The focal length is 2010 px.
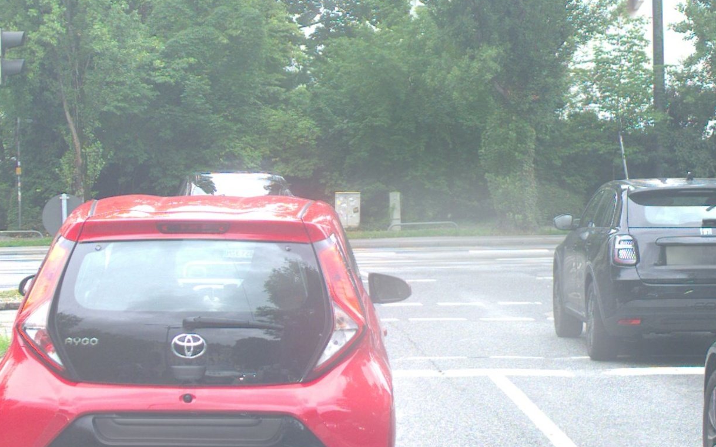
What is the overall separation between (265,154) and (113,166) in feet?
21.9

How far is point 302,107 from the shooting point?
198 ft

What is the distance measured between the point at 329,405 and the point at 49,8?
5044 cm

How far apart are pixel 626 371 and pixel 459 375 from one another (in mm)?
1357

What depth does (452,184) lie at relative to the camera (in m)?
58.5

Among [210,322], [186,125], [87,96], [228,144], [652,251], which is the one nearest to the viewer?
[210,322]

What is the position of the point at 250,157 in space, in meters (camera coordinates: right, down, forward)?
(-3.08, -1.91, 57.93)

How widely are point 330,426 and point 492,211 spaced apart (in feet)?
177

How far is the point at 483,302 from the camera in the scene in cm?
2440

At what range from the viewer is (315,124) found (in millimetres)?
59732

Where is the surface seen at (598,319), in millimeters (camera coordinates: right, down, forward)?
(2149, 848, 18062)

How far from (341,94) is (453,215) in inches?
193

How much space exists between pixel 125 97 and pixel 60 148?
11.2 ft

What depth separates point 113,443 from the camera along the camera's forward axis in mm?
7489

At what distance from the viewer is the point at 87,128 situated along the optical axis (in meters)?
57.3

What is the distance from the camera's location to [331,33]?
73.2 m

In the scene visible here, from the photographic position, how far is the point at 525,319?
2167 centimetres

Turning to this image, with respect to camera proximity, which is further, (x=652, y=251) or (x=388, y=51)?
(x=388, y=51)

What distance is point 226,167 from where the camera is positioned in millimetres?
57755

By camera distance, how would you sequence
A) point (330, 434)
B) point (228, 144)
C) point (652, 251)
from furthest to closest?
1. point (228, 144)
2. point (652, 251)
3. point (330, 434)

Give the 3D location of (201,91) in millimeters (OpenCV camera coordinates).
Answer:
(-4488, -3765, 57526)

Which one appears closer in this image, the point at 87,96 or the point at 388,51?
the point at 87,96
